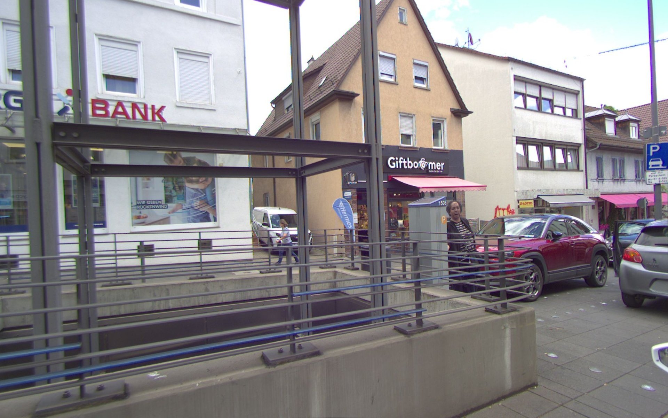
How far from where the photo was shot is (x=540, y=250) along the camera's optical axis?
21.1ft

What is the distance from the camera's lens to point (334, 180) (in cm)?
1408

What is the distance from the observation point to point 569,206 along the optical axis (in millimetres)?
24039

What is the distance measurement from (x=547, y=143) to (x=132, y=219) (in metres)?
23.7

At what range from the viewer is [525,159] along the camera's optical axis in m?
20.8

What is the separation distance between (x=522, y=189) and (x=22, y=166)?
70.5 feet

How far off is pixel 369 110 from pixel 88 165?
9.28 feet

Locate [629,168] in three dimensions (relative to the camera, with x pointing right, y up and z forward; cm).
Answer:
(2344, 329, 2743)

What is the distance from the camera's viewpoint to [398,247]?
439cm

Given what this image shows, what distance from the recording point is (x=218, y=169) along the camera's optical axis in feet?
13.4

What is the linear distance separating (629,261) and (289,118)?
5803mm

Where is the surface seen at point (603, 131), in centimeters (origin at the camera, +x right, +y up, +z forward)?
(2013, 582, 2588)

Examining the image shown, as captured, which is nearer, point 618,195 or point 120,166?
point 120,166

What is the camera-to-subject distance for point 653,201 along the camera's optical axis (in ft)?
92.4

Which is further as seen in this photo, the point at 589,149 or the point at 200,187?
the point at 589,149

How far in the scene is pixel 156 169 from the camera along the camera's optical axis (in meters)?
3.73

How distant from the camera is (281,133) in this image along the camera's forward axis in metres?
2.67

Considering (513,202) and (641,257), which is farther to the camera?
(513,202)

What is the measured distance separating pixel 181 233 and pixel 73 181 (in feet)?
25.7

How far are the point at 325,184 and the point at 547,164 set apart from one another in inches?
623

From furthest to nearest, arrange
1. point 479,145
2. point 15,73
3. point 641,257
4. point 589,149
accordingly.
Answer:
point 589,149 → point 479,145 → point 641,257 → point 15,73

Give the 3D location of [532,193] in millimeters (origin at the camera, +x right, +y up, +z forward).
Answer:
(10893, 969, 19018)

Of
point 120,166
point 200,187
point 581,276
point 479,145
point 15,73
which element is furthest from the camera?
point 479,145
